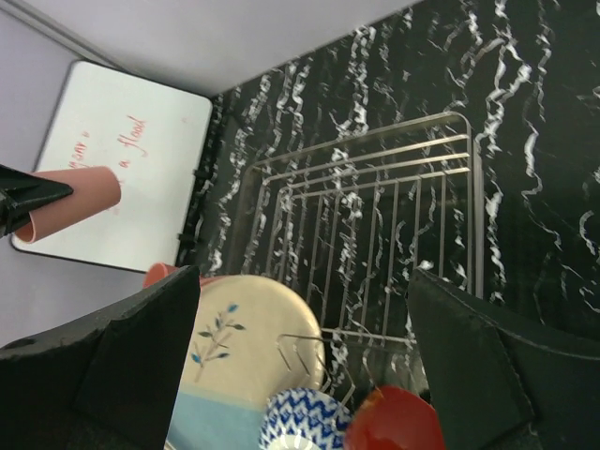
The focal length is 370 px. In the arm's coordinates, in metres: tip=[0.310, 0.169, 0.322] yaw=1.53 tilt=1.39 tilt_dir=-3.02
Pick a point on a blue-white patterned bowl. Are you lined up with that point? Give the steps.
Blue-white patterned bowl: pixel (305, 419)
Where the gripper would land if lowered vertically: (504, 352)
Error right in the image ≈ -0.165 m
Error up in the image ≈ -0.058 m
Image right, in the arm's axes = (cos(yaw), sin(yaw)) = (cos(1.53), sin(1.53)) = (0.041, 0.999)
Image up, in the arm's axes = (-sin(yaw), cos(yaw)) = (-0.999, 0.041)
Move = error right · image right + error up · image up = -0.165 · (0.041, 0.999) + (-0.058) · (-0.999, 0.041) = (0.051, -0.167) m
Goal = tip + move = (0.310, 0.169) + (0.051, -0.167) = (0.361, 0.002) m
Length of the move = √(0.051² + (-0.167)²) = 0.175 m
Lined up (within 0.02 m)? 0.175 ≥ 0.02, so no
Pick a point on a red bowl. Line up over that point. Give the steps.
Red bowl: pixel (392, 421)
Where the gripper would land if lowered vertically: (504, 352)
Error right in the image ≈ -0.075 m
Error up in the image ≈ -0.058 m
Image right, in the arm's axes = (cos(yaw), sin(yaw)) = (cos(1.53), sin(1.53)) = (0.041, 0.999)
Image up, in the arm's axes = (-sin(yaw), cos(yaw)) = (-0.999, 0.041)
Move = error right · image right + error up · image up = -0.075 · (0.041, 0.999) + (-0.058) · (-0.999, 0.041) = (0.055, -0.077) m
Goal = tip + move = (0.310, 0.169) + (0.055, -0.077) = (0.365, 0.092) m
Length of the move = √(0.055² + (-0.077)²) = 0.095 m
Lined up to begin with (within 0.02 m)? 0.095 ≥ 0.02, so no
